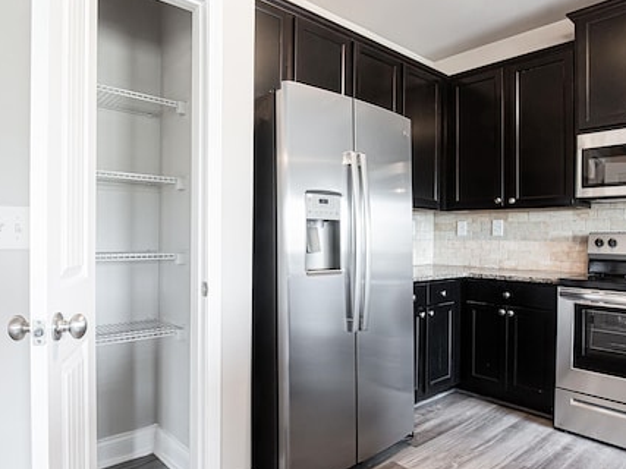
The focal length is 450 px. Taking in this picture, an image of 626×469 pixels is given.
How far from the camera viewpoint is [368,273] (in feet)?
7.54

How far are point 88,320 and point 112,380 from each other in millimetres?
1007

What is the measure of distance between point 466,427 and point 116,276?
91.5 inches

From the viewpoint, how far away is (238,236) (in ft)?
6.58

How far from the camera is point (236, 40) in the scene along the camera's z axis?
2008 millimetres

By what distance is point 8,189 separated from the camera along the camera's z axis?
4.75 feet

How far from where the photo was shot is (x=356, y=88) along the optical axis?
3001 millimetres

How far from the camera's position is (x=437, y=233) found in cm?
424

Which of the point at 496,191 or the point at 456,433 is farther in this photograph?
the point at 496,191

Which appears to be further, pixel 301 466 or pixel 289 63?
pixel 289 63

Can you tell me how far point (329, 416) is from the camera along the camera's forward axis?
2142 millimetres

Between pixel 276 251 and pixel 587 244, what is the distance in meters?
2.48

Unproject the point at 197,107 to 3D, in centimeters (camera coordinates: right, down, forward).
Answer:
(-51, -56, 193)

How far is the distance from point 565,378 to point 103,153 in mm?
3028

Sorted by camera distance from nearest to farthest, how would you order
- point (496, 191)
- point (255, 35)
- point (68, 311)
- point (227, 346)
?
1. point (68, 311)
2. point (227, 346)
3. point (255, 35)
4. point (496, 191)

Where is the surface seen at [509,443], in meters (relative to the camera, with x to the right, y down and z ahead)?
(1.14, 1.22, 2.70)

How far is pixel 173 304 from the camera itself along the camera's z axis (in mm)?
2397

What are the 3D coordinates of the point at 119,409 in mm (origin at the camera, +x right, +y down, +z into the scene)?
(-1057, 952, 2421)

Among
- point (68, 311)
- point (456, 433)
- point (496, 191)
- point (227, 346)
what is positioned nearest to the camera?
point (68, 311)

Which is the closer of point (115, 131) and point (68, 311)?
point (68, 311)

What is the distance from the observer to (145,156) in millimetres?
2501

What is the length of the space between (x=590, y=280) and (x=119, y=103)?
2.91 meters

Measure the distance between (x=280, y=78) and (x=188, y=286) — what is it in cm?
126
